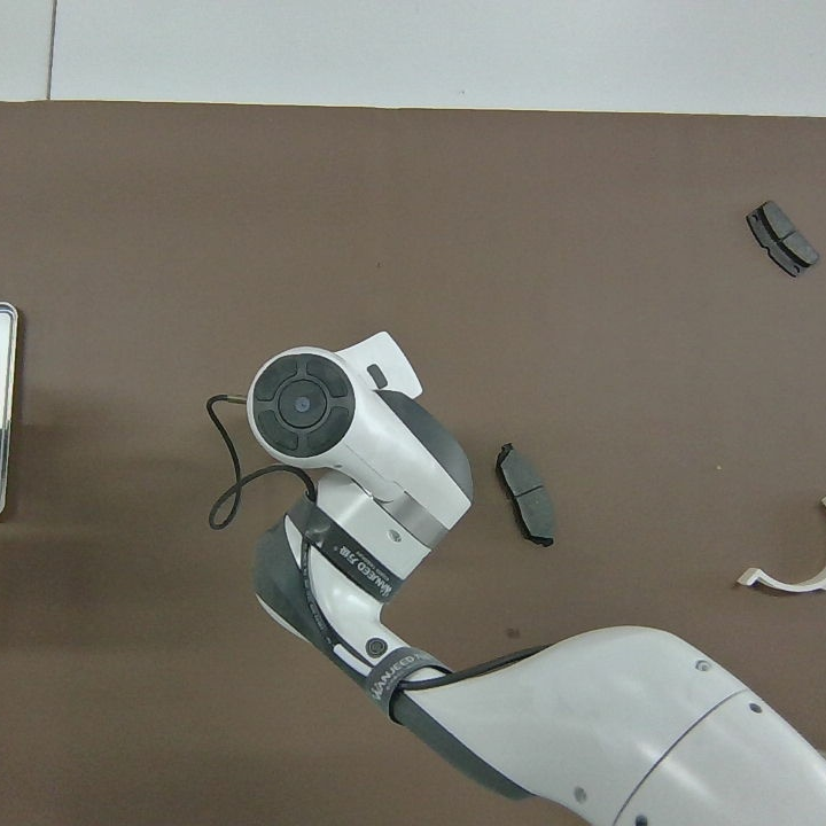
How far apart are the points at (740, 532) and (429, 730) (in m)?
0.541
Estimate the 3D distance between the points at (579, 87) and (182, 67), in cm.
47.4
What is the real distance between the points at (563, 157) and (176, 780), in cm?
81.7
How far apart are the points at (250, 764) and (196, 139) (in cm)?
70.3
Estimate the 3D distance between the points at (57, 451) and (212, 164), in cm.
37.4
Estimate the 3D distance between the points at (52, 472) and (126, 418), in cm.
9.8
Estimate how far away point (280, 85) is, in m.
0.935
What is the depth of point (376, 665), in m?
0.502
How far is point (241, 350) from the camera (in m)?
0.889
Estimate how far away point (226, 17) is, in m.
0.951
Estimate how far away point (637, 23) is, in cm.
95.9
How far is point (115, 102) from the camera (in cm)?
92.5
